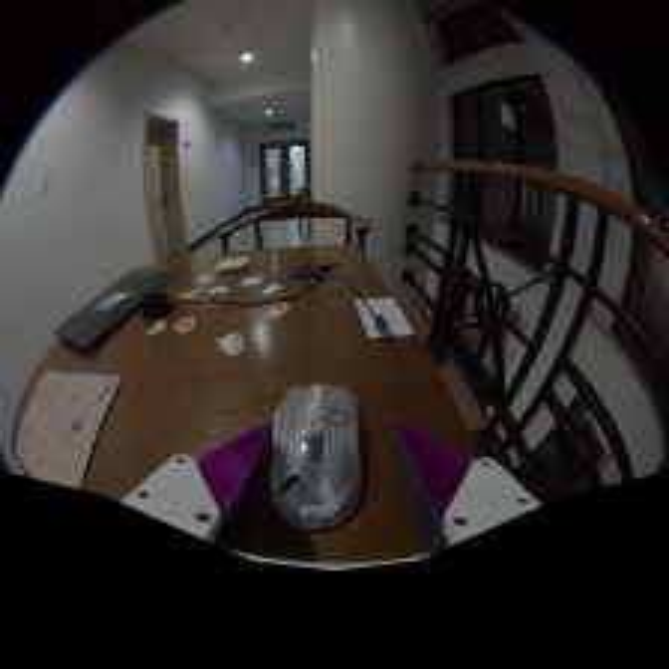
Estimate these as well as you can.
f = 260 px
Does the camera see the surface at column 485, row 473 at a greater distance than the surface at column 518, row 198?
no
Does the camera see the surface at column 404, row 243 at a greater distance than the surface at column 150, row 243?
no
Does the camera see the surface at column 267, row 228 at a greater distance than the surface at column 174, row 401?
yes
What depth would a depth sensor at the camera report for the surface at column 201, row 300 in centimetres? A rough figure will do.
41
How far is the surface at column 518, row 198 from the surface at column 404, row 243 in centimetres? A rough figure will do.
341
How long would a straight line from the surface at column 267, row 228 to the surface at column 174, row 401 be in centimetres? A rough figure will do.
499
